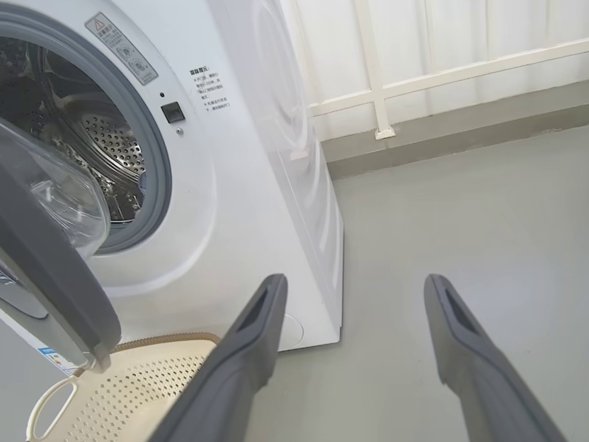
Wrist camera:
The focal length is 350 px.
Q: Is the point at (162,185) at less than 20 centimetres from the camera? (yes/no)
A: No
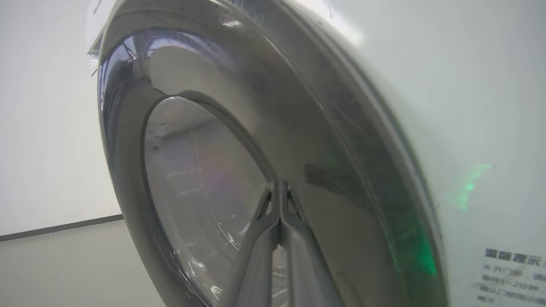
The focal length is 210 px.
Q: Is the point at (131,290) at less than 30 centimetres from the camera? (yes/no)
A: No
